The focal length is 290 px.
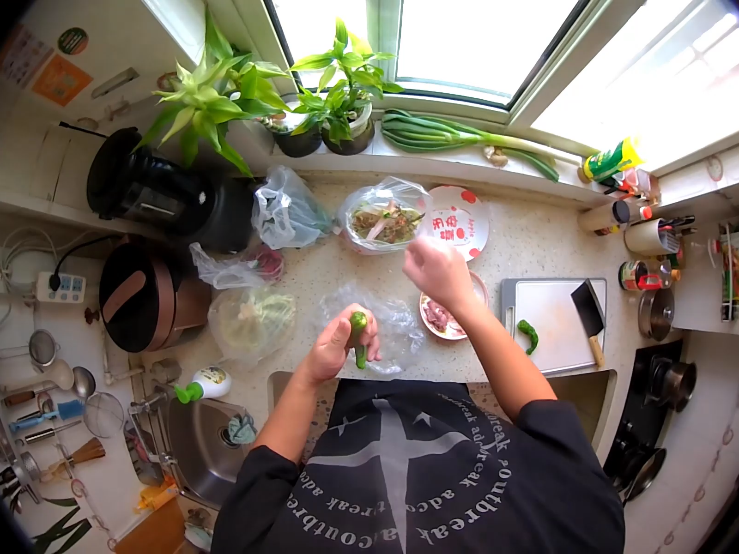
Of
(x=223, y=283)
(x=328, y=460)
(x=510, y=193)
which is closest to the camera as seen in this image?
(x=328, y=460)

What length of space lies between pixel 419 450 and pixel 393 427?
7.4cm

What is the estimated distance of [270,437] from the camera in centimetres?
37.2

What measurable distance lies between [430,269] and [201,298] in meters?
0.590

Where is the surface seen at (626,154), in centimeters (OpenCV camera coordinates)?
(54.6, -25.8, 37.7)

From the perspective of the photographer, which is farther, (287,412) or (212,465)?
(212,465)

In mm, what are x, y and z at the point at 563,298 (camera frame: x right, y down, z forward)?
(579, 68, 707)

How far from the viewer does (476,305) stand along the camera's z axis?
39.4 cm

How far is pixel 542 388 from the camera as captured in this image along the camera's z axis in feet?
1.157

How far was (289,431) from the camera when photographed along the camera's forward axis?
0.379 metres

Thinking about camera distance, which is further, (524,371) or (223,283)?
(223,283)

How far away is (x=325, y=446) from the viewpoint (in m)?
0.366

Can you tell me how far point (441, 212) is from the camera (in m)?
0.728

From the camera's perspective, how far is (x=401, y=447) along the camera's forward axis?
1.055 feet

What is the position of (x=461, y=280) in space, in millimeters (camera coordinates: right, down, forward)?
(134, 5, 403)

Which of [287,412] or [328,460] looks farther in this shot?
[287,412]

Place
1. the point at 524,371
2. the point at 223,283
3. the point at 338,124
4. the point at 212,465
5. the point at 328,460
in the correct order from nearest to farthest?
the point at 328,460 → the point at 524,371 → the point at 338,124 → the point at 223,283 → the point at 212,465

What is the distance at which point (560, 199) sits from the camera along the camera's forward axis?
2.225ft

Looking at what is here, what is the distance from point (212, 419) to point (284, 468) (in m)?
0.835

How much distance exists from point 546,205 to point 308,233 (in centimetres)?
70.4

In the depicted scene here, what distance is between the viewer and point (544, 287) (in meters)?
0.711

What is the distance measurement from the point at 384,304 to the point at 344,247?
18.2 centimetres

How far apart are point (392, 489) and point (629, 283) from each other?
964 mm
